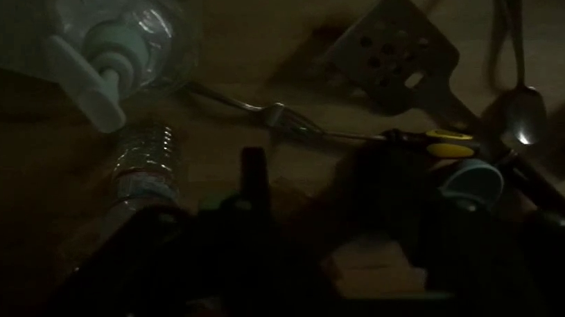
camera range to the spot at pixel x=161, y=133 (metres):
0.480
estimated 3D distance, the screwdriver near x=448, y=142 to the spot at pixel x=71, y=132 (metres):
0.383
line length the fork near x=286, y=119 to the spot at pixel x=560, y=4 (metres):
0.280
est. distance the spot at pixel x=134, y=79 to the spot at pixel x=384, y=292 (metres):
0.559
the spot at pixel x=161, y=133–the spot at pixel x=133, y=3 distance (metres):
0.243
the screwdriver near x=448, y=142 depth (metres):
0.548
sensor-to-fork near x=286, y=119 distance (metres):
0.518
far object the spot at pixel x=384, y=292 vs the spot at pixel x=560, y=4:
spot at pixel x=384, y=292
